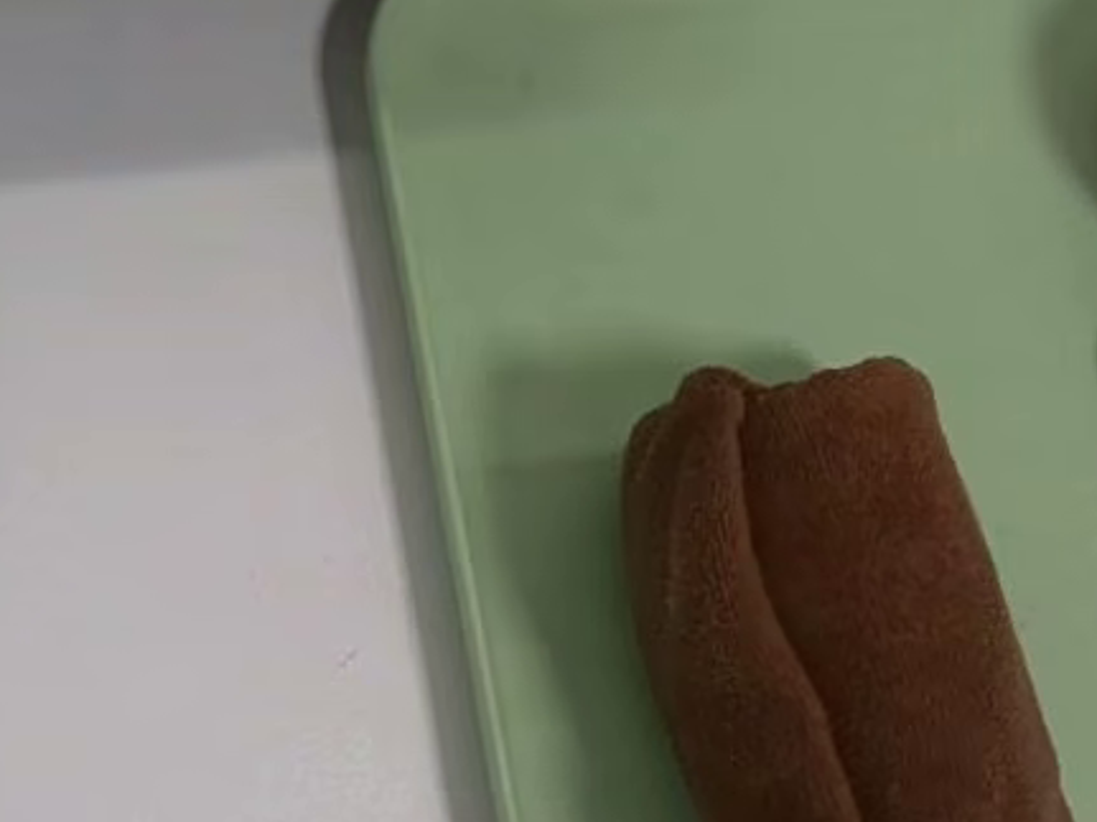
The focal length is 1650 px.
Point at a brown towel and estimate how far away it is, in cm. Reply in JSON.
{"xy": [825, 619], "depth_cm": 28.9}
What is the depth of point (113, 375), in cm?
32.8
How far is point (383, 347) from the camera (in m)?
0.343
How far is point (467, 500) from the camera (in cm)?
33.6
